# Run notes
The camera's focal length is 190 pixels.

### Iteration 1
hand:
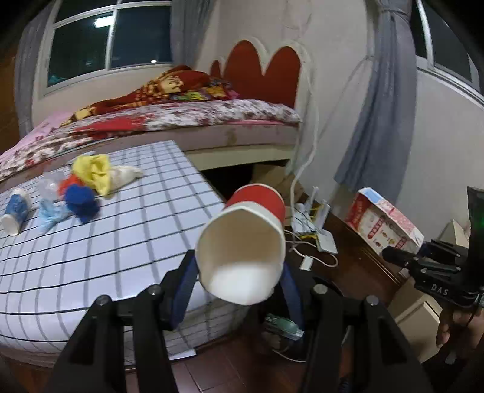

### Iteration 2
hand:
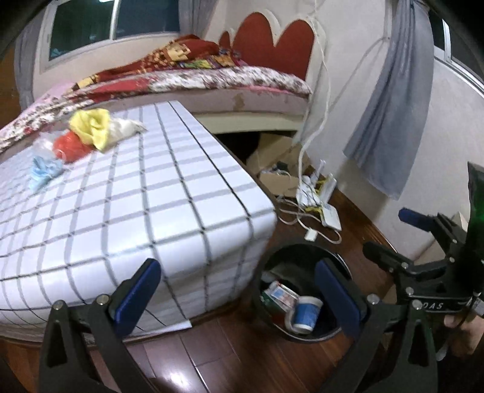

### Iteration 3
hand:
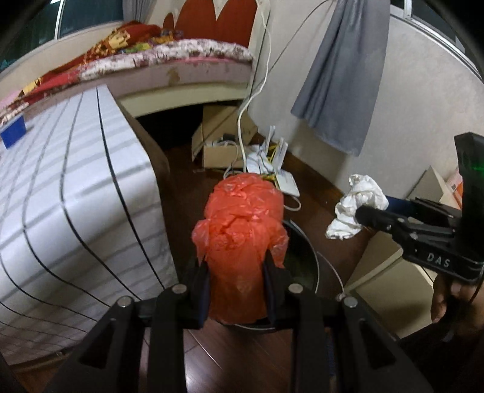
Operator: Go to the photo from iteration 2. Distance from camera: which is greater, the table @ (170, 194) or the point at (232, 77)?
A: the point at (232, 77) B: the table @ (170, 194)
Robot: A: the point at (232, 77)
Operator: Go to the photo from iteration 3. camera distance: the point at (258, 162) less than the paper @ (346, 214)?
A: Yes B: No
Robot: B: No
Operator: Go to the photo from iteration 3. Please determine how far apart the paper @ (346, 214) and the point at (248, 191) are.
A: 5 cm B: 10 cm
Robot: B: 10 cm
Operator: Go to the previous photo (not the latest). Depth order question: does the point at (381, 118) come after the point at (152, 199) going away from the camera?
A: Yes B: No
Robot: A: Yes
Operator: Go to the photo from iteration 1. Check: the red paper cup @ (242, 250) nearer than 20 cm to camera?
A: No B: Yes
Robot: B: Yes
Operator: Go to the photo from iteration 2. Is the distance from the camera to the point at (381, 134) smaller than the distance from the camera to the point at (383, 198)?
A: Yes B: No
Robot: A: Yes
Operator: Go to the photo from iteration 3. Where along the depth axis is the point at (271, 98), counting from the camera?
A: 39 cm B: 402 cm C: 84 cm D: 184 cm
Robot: C: 84 cm
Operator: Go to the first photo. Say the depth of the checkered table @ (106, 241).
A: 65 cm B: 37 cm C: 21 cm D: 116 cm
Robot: C: 21 cm
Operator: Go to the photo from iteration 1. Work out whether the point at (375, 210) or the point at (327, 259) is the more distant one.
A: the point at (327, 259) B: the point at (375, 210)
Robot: A: the point at (327, 259)
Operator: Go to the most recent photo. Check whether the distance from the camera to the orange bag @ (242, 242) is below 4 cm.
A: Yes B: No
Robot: B: No
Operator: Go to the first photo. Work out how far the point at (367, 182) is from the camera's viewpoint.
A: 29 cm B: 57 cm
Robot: B: 57 cm
